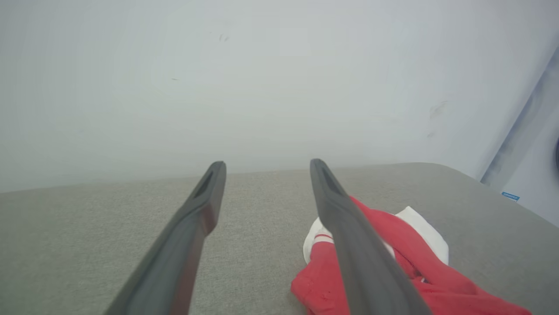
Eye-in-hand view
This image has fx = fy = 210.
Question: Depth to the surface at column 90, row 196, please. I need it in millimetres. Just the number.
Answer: 338

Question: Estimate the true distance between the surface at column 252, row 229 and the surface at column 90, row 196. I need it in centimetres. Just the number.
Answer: 27.6

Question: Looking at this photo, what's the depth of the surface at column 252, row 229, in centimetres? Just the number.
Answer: 29.7

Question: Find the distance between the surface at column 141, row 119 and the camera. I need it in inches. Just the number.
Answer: 19.1

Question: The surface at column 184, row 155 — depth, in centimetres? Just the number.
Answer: 55.0

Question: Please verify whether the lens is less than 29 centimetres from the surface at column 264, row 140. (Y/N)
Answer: N

